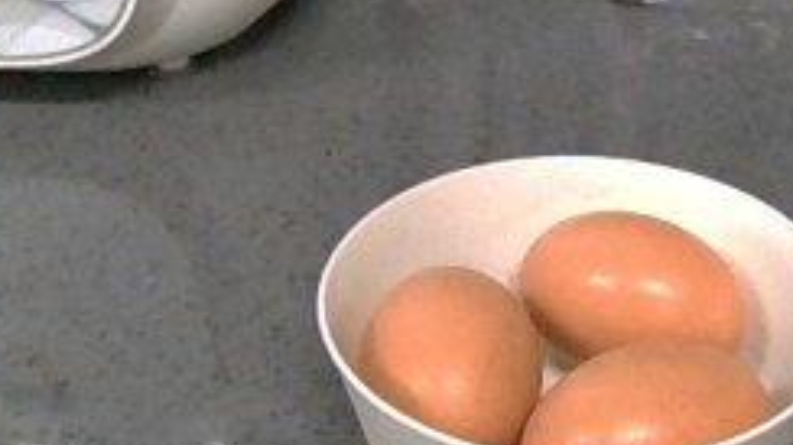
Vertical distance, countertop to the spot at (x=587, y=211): 3.8 centimetres
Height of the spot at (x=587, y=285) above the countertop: 3.5 centimetres
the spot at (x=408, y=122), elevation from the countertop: 0.0 centimetres
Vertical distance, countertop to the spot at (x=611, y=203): 4.0 centimetres
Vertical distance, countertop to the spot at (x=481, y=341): 4.1 centimetres
